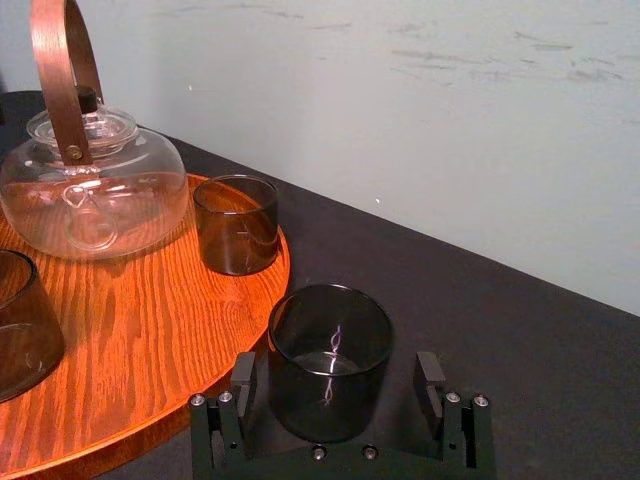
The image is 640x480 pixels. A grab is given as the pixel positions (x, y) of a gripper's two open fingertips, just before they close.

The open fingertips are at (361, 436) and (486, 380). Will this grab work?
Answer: No

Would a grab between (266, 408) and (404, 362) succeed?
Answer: Yes

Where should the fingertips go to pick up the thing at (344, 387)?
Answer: [[250, 348], [404, 372]]

